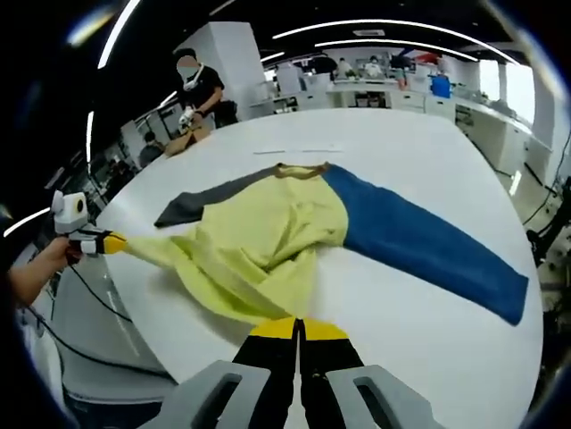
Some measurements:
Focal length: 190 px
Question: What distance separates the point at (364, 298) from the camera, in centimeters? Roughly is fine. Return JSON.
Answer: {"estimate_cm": 19}

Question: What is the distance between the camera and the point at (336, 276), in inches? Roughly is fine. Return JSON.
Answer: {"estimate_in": 9}

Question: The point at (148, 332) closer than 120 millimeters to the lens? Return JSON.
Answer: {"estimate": false}

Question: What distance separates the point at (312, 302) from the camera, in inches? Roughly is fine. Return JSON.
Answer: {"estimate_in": 8}

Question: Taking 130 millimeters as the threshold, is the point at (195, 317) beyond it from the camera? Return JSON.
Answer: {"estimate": true}

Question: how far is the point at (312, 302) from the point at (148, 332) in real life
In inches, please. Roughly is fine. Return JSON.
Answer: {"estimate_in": 11}

